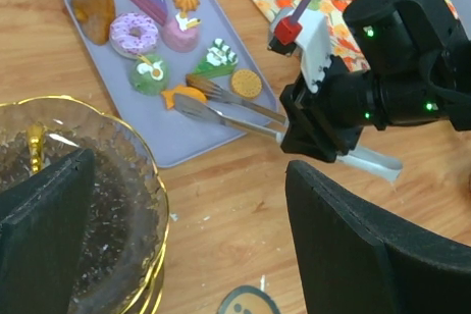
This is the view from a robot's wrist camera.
Q1. For the slowest grab of the donut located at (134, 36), should the gripper parked at the left or right edge of the picture be used?
A1. Right.

Q2. If the green cake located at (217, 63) and the donut swapped places, which one would move leftward in the picture, the donut or the green cake?
A2. The green cake.

